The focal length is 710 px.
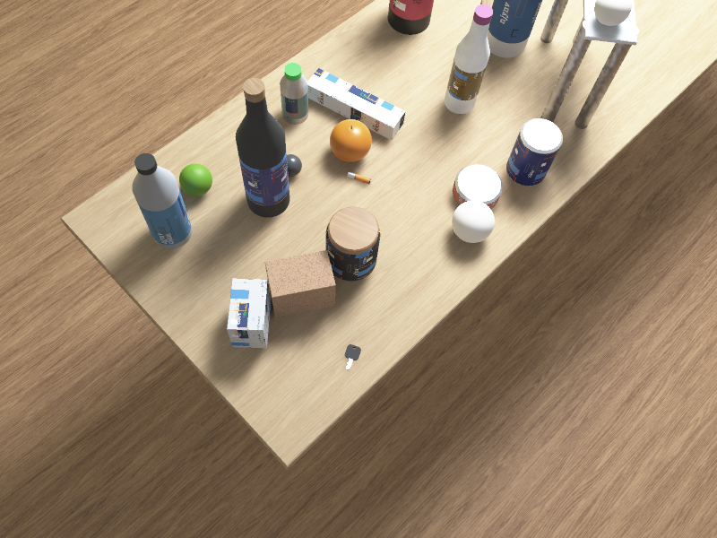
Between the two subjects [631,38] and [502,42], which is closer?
[631,38]

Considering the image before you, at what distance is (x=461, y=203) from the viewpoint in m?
1.261

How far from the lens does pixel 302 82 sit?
1.253 meters

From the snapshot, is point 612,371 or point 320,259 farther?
point 612,371

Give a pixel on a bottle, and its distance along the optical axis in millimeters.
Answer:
(294,94), 1257 millimeters

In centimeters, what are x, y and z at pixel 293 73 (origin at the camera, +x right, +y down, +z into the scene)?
(-11.3, -33.8, 123.0)

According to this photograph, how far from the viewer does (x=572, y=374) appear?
1.868 m

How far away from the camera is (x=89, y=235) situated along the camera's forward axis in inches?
47.74

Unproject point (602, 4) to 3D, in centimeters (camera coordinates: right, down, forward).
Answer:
(38.2, -41.4, 110.8)

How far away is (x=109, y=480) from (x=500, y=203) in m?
1.137

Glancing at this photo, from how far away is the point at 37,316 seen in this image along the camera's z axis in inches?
73.55

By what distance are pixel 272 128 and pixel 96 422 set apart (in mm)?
1050

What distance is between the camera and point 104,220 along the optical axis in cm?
122.7

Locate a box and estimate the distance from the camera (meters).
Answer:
(301, 283), 1.101 meters

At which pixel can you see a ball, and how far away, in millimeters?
(293, 165), 1251 millimeters

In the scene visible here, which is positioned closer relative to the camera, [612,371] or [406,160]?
[406,160]

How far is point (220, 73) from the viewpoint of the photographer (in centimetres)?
224.8

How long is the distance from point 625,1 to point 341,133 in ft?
1.637

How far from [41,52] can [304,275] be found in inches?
64.09

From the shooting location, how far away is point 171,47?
2.285m
